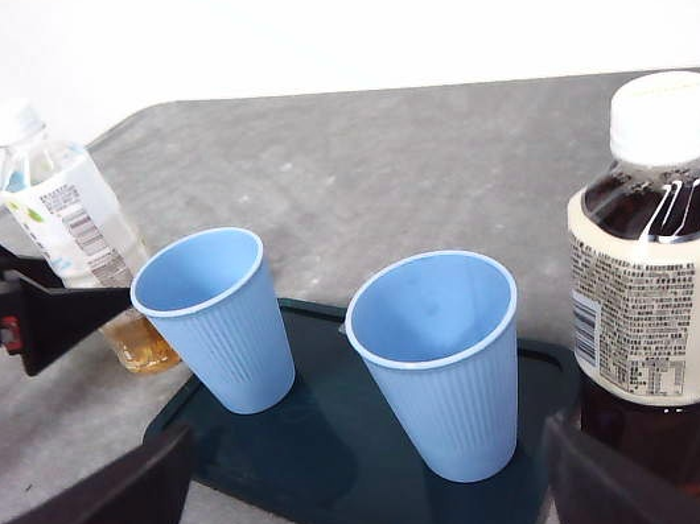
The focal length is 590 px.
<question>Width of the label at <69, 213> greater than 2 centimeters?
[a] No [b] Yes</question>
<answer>b</answer>
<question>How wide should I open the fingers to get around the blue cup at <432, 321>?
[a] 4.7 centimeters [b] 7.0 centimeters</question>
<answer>b</answer>
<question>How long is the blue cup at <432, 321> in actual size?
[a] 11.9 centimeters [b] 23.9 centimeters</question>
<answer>a</answer>
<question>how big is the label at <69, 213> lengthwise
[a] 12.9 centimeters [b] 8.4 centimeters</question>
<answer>b</answer>
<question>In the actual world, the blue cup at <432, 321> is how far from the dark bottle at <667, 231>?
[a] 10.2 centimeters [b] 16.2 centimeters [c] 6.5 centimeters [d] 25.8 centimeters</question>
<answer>b</answer>
